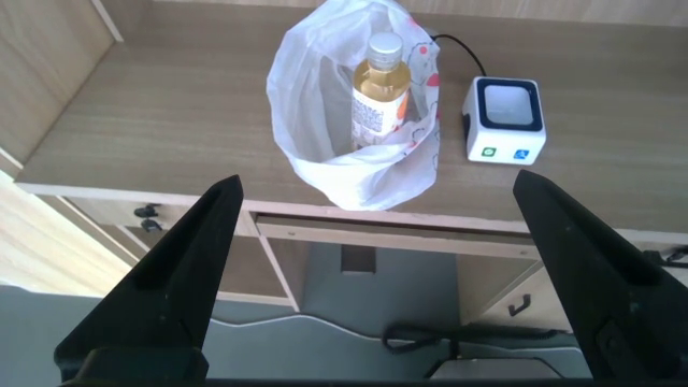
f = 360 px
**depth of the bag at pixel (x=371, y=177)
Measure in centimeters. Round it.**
approx. 43 centimeters

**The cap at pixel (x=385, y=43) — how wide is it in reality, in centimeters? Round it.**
approx. 3 centimeters

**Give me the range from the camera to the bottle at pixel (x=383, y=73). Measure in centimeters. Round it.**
approx. 39 centimeters

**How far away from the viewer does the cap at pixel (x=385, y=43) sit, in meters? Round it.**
approx. 0.38 meters

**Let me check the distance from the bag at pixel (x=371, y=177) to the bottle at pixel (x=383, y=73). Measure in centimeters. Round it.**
approx. 12 centimeters

